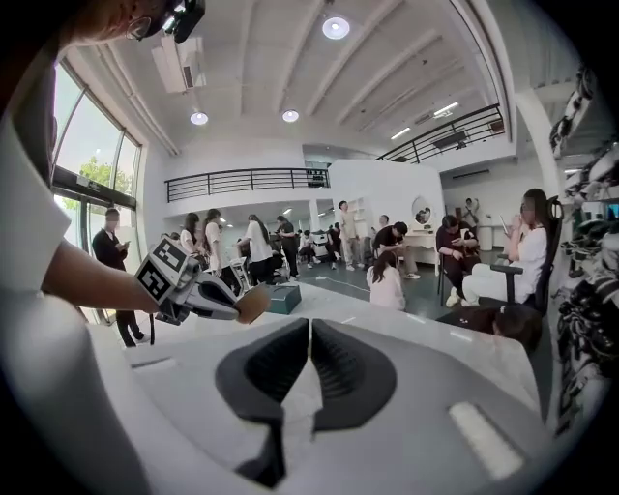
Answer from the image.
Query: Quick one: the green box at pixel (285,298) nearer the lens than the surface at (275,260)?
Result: yes
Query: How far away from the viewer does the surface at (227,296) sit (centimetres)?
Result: about 27.3 centimetres
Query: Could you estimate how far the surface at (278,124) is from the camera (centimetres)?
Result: about 518.5 centimetres
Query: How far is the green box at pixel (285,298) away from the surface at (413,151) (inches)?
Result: about 242.6 inches
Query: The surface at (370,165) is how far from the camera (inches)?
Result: about 146.4 inches
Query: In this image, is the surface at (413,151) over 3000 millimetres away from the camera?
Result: yes
